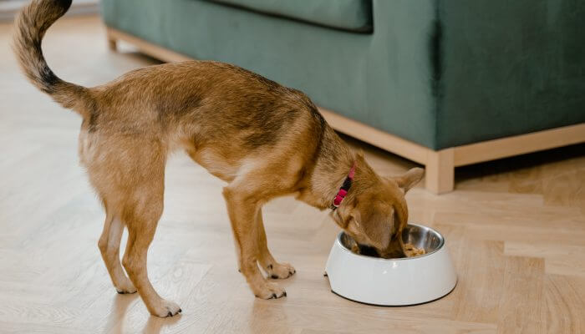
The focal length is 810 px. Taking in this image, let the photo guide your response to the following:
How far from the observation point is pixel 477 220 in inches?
116

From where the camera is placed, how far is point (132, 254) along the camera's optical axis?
7.53ft

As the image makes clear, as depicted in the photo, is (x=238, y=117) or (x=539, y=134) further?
(x=539, y=134)

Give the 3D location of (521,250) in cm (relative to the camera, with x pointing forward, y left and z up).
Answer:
(269, -76, -28)

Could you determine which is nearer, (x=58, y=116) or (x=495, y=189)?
(x=495, y=189)

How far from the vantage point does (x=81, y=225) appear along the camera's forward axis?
3043 mm

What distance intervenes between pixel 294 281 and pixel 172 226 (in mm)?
664

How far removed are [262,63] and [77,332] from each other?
2111 millimetres

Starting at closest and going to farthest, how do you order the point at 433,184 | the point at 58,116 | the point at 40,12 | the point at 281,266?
the point at 40,12 → the point at 281,266 → the point at 433,184 → the point at 58,116

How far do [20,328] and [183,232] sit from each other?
0.80 meters

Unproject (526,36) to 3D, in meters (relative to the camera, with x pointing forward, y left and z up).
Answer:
(3.15, -0.91, 0.51)

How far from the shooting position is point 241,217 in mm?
2391

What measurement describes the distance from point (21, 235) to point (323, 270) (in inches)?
44.8

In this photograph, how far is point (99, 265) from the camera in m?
2.69

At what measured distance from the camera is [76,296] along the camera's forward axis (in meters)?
2.47

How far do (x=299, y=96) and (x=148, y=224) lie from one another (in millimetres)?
618

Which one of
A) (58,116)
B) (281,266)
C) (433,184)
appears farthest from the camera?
(58,116)

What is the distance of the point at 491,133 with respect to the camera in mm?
3234

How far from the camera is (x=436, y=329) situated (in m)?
2.21

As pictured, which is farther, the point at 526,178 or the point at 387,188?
the point at 526,178

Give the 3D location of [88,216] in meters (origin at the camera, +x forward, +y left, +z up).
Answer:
(3.13, 0.79, -0.19)

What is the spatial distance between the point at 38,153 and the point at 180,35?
1319 millimetres

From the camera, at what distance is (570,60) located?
10.7ft
